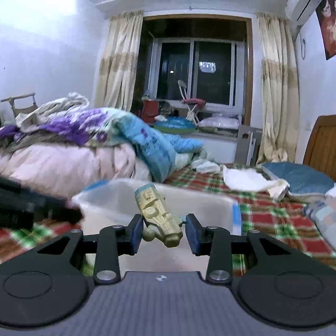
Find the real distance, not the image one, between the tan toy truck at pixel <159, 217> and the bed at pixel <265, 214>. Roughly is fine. 2 ft.
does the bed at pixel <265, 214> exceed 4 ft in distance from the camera No.
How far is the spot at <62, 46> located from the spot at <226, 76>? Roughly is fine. 7 ft.
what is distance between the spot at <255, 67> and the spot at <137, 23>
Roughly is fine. 5 ft.
